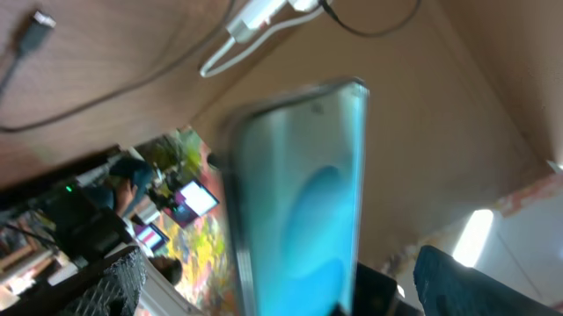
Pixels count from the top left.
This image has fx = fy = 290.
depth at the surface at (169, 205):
258.7 cm
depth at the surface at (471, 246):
228.5 cm
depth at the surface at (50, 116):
30.3 cm
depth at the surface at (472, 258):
227.9 cm
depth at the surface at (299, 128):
8.8 cm
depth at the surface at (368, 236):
96.8 cm
